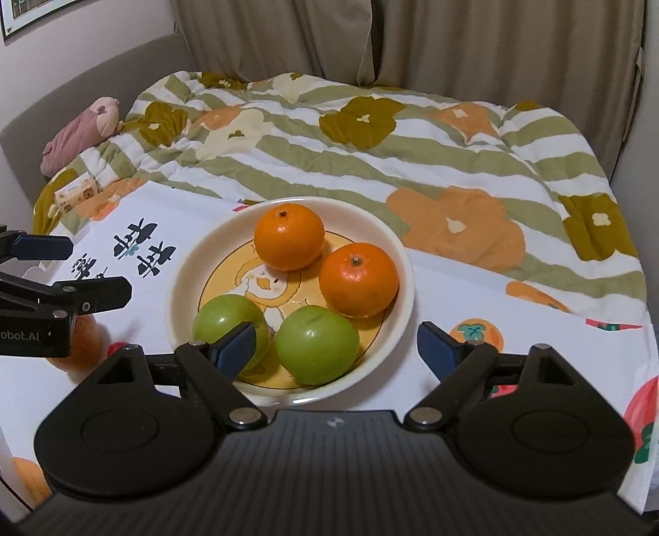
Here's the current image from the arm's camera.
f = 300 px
How long would a straight line from point (194, 266) to point (381, 166) be?
[A] 43.5 inches
[B] 21.2 inches
[B]
Camera-to-point (146, 213) range?
[A] 7.2 inches
[B] 14.4 inches
[B]
Point (194, 266) vs point (342, 175), which is nearer the lens?
[A] point (194, 266)
[B] point (342, 175)
[A]
Where along the depth axis is point (381, 166), counting from the camera?
[A] 27.2 inches
[B] 52.2 inches
[A]
How distant is point (342, 175) from point (173, 250)?
[A] 10.1 inches
[B] 17.9 inches
[B]
